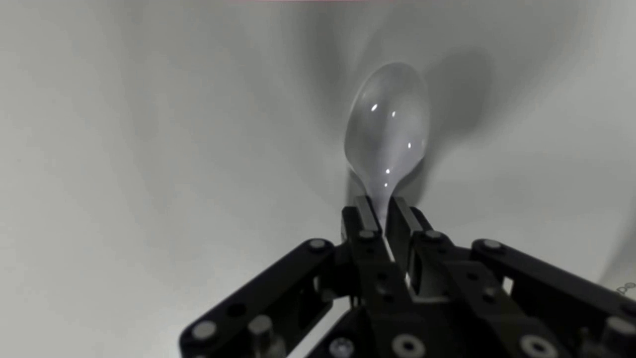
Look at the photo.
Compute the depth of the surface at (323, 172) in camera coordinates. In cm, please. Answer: 16.4
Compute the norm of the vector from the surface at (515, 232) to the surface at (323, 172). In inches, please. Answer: 4.1
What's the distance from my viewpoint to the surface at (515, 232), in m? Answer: 0.175
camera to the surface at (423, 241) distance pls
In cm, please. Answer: 12.3
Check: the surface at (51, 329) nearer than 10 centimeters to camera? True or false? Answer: False.
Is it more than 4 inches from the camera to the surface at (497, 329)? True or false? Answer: False.
